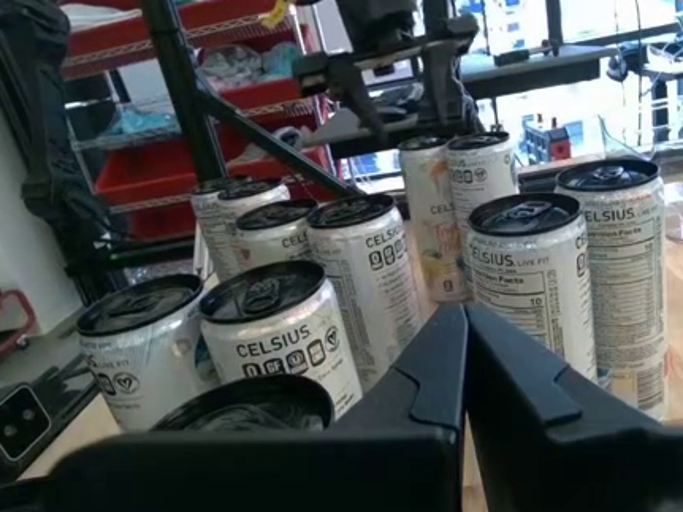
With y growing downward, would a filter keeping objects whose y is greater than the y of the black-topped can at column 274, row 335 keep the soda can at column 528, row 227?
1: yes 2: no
2: no
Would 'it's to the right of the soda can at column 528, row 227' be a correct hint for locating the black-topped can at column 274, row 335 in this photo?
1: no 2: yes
1: no
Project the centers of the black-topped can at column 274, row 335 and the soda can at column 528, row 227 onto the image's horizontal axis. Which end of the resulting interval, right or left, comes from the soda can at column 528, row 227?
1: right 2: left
1: right
